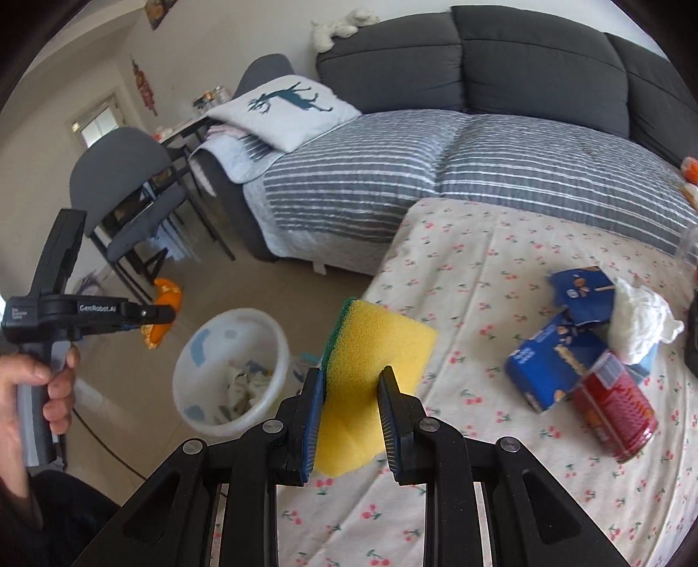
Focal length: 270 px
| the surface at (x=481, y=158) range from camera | 375 millimetres. |
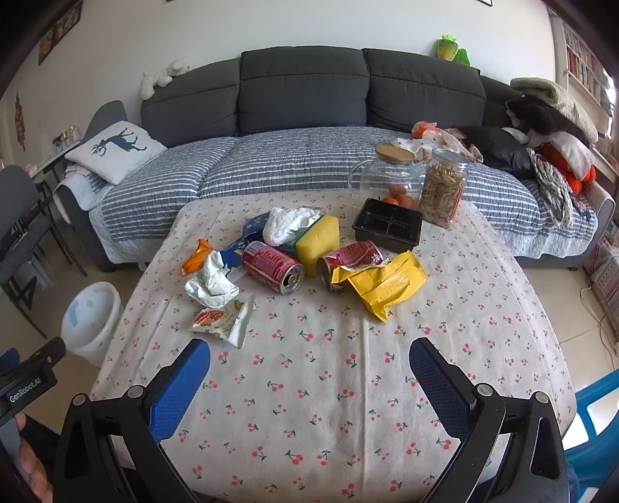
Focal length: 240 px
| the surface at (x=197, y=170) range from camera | 644 millimetres. |
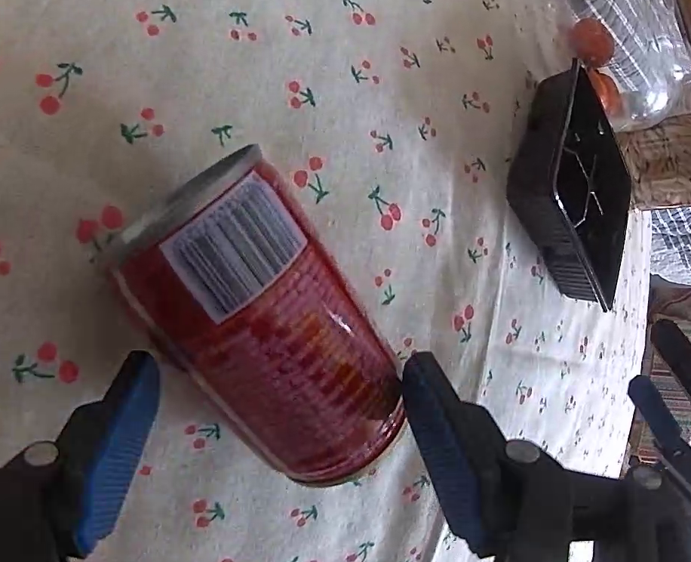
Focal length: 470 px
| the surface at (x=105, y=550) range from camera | 116 millimetres. |
